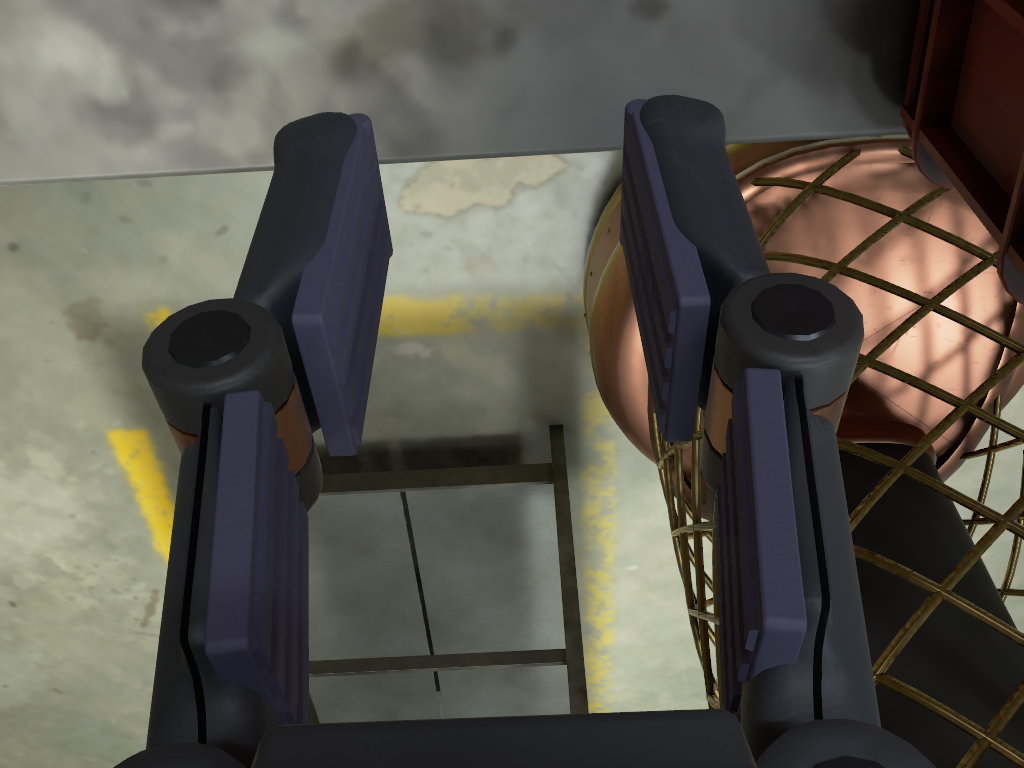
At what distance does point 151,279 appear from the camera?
4.247ft

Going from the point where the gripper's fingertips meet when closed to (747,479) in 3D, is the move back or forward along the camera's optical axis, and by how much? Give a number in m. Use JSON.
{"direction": "back", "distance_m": 0.045}

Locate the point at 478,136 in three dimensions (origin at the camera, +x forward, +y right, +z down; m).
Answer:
(0.291, -0.010, -0.074)

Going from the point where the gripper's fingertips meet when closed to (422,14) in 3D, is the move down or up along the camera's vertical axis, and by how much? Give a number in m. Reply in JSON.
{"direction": "up", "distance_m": 0.082}

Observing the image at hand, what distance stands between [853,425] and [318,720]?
1.31m

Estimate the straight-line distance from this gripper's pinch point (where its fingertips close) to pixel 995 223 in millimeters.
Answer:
147

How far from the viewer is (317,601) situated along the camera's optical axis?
1597 mm

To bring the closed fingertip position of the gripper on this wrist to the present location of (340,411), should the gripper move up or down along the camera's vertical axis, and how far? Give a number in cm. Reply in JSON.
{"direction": "down", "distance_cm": 2.4}

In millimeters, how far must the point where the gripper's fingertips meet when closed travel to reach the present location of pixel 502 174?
1097

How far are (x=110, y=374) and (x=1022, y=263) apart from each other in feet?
4.50

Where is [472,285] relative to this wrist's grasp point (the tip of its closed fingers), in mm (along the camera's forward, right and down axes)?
(1177, -52, -113)

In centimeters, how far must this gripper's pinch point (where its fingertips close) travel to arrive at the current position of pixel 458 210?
112.2

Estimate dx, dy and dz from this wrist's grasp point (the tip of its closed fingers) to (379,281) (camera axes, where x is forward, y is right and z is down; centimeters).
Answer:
(0.5, -1.8, 0.6)

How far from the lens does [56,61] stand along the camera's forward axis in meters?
0.27

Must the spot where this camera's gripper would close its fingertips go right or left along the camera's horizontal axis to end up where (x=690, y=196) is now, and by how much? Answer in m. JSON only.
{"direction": "right", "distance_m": 0.023}

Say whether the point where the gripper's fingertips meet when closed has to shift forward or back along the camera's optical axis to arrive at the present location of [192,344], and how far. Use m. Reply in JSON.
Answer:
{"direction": "back", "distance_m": 0.033}

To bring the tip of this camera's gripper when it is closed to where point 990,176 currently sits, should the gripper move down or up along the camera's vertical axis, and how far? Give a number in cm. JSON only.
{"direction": "up", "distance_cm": 3.1}

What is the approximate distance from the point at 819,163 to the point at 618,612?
1.04m

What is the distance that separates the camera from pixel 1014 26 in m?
0.21

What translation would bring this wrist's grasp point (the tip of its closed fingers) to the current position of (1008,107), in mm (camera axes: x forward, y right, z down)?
(95, 119, -45)
